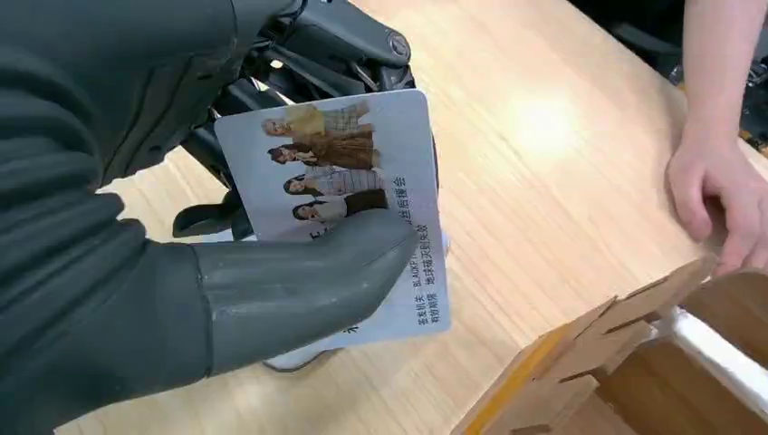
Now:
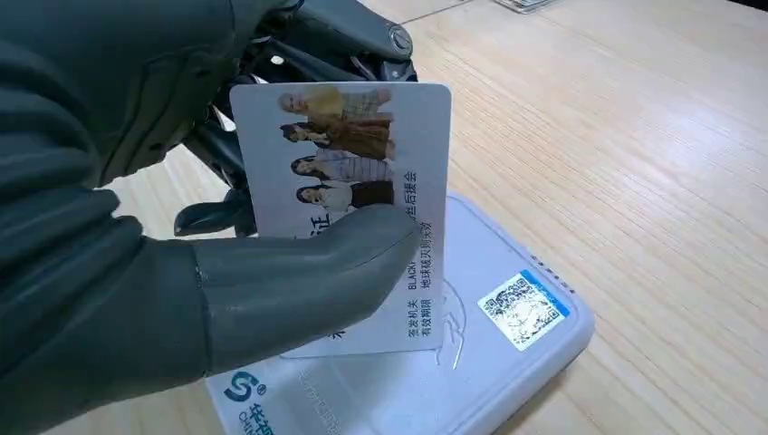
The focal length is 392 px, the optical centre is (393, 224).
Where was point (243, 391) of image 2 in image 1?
hidden
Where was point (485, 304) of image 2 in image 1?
hidden
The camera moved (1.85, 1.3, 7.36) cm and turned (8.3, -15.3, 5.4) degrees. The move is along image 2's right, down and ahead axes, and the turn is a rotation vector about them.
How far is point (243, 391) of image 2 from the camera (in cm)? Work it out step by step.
Match in image 1: hidden, so can't triangulate
Estimated depth ≈ 15.2 cm
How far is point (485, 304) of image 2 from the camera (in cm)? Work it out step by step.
Match in image 1: hidden, so can't triangulate
Estimated depth ≈ 17.4 cm
